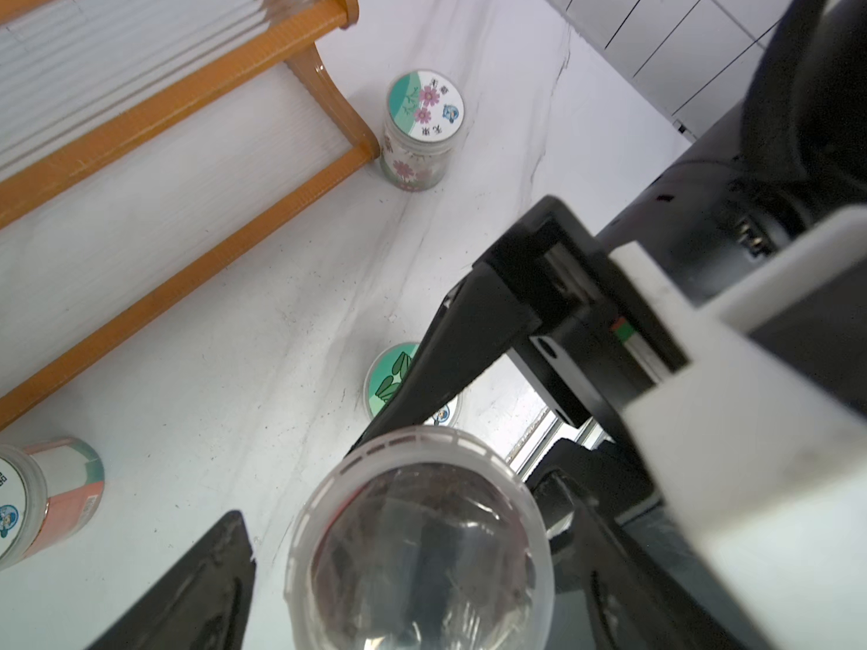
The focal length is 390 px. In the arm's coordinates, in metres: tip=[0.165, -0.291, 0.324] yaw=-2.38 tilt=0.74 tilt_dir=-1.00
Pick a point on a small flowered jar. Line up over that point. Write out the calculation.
Small flowered jar: pixel (425, 115)
Spot straight below the gripper: (350, 437)
Offset right in the image ≈ 0.057 m
Offset up in the image ≈ 0.280 m
Image right, in the arm's axes = (cos(yaw), sin(yaw)) = (cos(-2.38), sin(-2.38)) = (-0.724, -0.690)
Image up, in the arm's axes = (-sin(yaw), cos(yaw)) = (0.690, -0.724)
Move = offset right · image right + offset up · image up = 0.057 · (-0.724, -0.690) + 0.280 · (0.690, -0.724) = (0.152, -0.242) m
Goal = tip + move = (0.165, -0.291) + (0.152, -0.242) = (0.317, -0.533) m
Length of the move = √(0.152² + (-0.242)²) = 0.286 m
Lined up before moving (within 0.02 m)? 0.286 ≥ 0.02, so no
